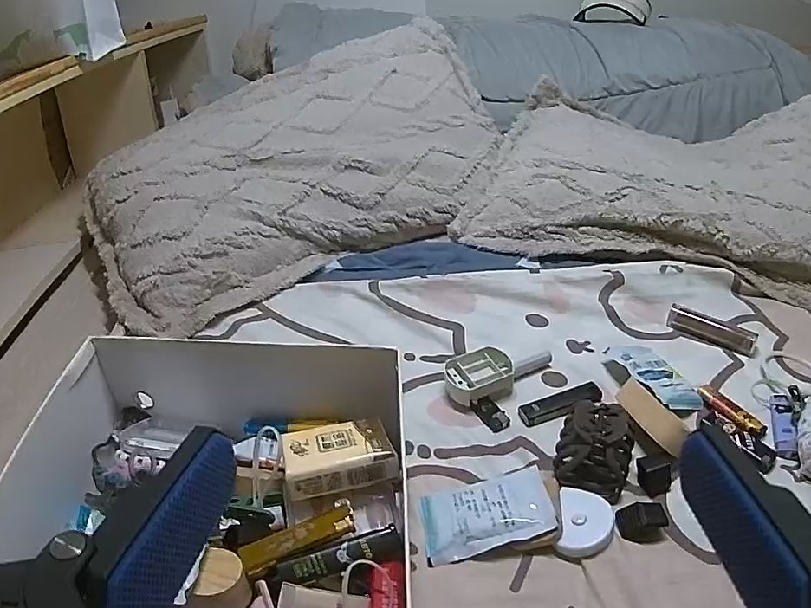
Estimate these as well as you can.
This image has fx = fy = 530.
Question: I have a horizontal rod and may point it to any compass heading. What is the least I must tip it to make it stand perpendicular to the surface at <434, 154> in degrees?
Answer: 49 degrees.

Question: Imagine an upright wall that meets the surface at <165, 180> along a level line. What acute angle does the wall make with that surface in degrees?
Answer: 71 degrees.

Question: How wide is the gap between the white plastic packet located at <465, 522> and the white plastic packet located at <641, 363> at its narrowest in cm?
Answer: 13.5 centimetres.

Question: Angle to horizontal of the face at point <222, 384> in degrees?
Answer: 85 degrees.

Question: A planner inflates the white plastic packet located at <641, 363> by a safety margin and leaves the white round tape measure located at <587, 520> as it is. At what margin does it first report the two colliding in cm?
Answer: 11.8 centimetres.

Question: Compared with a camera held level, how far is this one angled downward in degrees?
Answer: 34 degrees.

